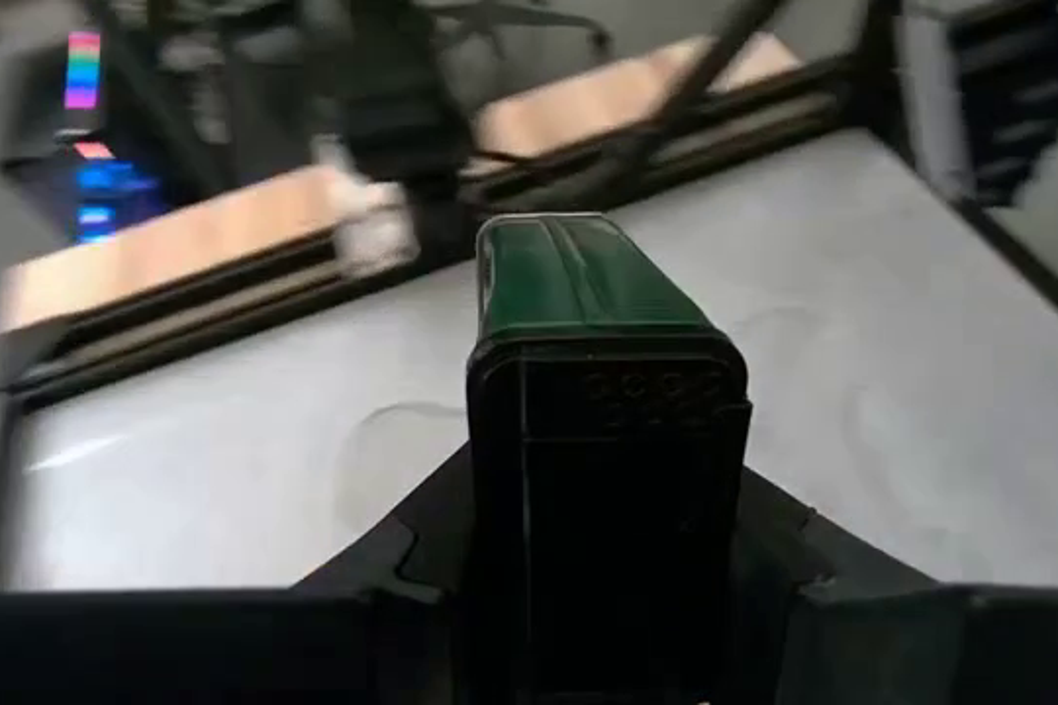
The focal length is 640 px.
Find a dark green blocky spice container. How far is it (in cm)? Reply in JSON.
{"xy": [608, 404], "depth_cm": 6.7}
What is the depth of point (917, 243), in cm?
45.1
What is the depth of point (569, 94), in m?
0.591
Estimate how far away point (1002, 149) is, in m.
0.483
